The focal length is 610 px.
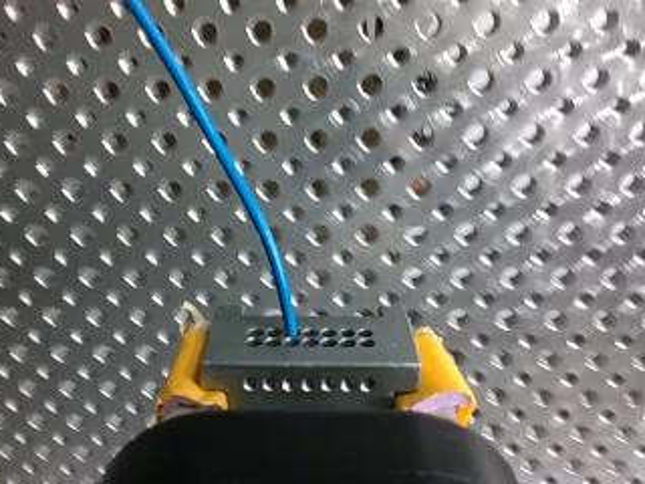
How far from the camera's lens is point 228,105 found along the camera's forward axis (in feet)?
0.76

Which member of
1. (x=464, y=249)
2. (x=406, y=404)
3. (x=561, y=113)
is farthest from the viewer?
(x=464, y=249)

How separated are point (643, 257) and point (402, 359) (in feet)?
0.55

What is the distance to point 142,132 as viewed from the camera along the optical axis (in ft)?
0.78

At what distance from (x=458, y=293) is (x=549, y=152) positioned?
0.07 metres

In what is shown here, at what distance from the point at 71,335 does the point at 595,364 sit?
0.773 feet

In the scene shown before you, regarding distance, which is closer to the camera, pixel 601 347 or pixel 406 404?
pixel 406 404

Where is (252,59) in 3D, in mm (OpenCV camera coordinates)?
(-26, -67, 226)

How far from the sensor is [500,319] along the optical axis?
0.864ft

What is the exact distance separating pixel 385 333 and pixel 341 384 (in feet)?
0.05

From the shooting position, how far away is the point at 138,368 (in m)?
0.28

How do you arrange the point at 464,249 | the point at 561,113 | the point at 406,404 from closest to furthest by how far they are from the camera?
the point at 406,404
the point at 561,113
the point at 464,249

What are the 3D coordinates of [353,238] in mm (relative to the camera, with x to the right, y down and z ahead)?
(13, -1, 251)

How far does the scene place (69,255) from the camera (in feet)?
0.86

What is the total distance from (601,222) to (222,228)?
0.15 metres

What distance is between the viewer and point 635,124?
229 millimetres

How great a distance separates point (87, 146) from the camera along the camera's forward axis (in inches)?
9.48

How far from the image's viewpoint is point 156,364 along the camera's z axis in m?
0.28

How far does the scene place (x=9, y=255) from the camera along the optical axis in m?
0.26

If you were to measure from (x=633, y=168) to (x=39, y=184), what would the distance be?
234 millimetres

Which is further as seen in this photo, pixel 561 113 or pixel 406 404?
pixel 561 113

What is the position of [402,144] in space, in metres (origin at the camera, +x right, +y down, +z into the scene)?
(0.031, -0.038, 0.235)

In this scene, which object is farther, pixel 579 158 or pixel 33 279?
pixel 33 279
